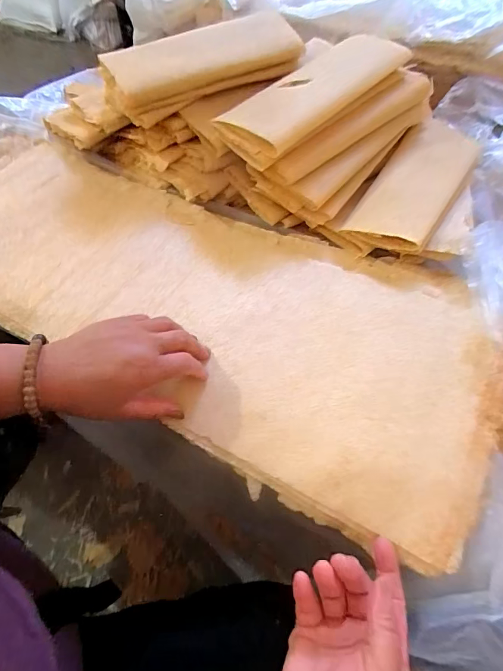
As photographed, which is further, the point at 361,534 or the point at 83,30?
the point at 83,30

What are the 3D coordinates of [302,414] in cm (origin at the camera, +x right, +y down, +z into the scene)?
(4.9, 7.7, 39.8)

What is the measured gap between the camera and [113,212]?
555 mm

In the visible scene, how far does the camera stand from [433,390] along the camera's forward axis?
40.7cm

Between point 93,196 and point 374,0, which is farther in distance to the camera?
point 374,0

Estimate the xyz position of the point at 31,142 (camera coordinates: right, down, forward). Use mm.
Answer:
(-359, -314, 633)

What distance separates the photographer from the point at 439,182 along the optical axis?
21.63 inches

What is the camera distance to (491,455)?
369 mm

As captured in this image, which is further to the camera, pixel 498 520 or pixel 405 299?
pixel 405 299

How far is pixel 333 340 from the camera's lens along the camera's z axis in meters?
0.446

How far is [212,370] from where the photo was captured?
422mm

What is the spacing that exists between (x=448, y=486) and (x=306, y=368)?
0.161 metres

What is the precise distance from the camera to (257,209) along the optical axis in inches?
22.49

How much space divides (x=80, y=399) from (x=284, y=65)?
53.6 cm

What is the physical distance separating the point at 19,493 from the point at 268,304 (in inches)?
26.26

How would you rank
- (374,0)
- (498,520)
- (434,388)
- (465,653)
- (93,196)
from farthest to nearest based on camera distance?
1. (374,0)
2. (93,196)
3. (434,388)
4. (498,520)
5. (465,653)

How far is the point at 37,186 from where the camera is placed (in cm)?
56.2

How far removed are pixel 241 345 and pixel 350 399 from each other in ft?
0.408

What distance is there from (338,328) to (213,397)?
15.7 centimetres

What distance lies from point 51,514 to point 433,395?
0.742 m

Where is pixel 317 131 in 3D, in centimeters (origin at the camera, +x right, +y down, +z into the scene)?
(8.3, -26.0, 52.1)

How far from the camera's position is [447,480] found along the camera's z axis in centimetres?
35.5

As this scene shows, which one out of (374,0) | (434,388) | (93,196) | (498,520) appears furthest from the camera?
(374,0)
